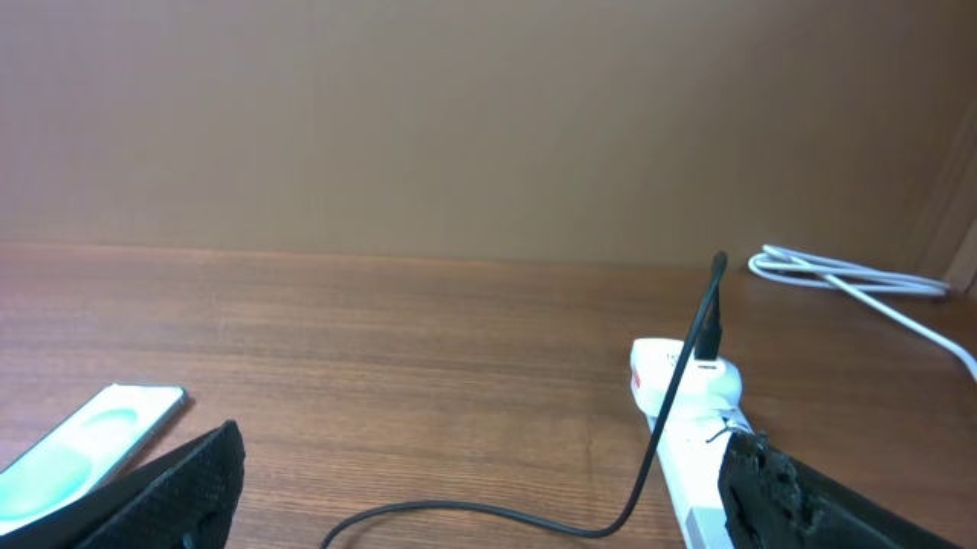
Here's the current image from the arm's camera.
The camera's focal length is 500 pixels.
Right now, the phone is 37.7 cm from the gripper tips.
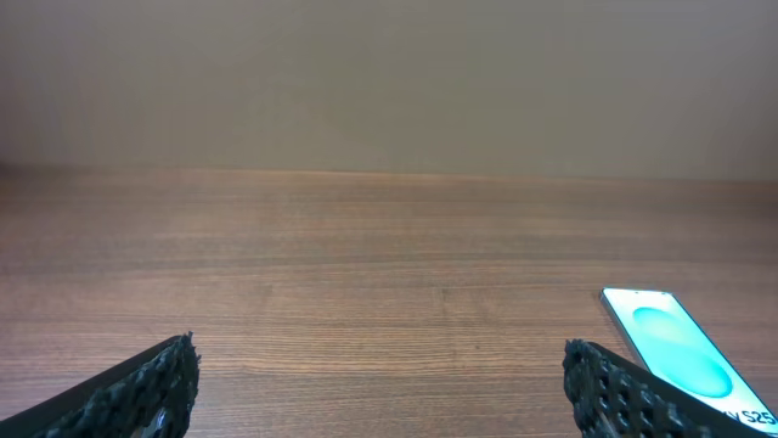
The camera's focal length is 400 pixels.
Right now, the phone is 33.4 cm from the gripper tips.
